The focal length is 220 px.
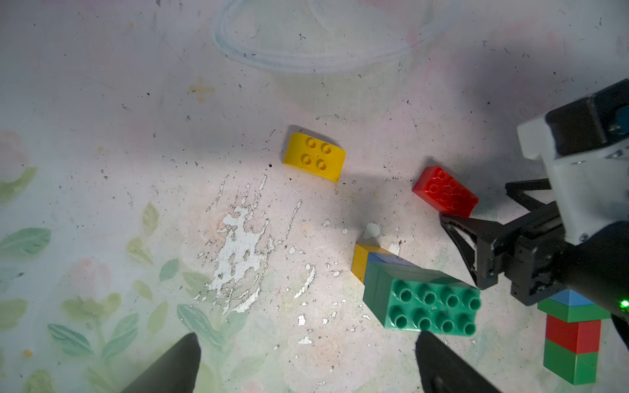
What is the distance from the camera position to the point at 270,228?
0.241m

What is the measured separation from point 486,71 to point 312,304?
0.324 metres

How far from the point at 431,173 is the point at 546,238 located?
104 millimetres

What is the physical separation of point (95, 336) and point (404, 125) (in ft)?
1.296

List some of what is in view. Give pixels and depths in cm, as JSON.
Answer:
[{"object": "green oblong lego brick", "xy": [428, 300], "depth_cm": 14.1}, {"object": "yellow rounded brick", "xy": [315, 158], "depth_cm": 22.3}]

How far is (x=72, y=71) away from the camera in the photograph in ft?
0.691

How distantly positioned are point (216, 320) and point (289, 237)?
116 mm

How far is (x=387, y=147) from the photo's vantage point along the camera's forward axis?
0.821 feet

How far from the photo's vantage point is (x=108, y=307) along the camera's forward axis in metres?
0.229

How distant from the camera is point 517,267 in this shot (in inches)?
6.93

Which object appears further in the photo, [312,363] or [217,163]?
[312,363]

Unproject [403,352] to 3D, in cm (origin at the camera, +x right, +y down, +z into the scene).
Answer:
(11.9, 16.4, 27.3)

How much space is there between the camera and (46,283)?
220mm

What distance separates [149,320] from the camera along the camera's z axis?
9.22 inches

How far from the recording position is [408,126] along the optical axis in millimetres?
251

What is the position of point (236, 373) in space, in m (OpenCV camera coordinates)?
(-0.080, 0.173, 0.250)

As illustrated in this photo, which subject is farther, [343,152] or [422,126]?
[422,126]
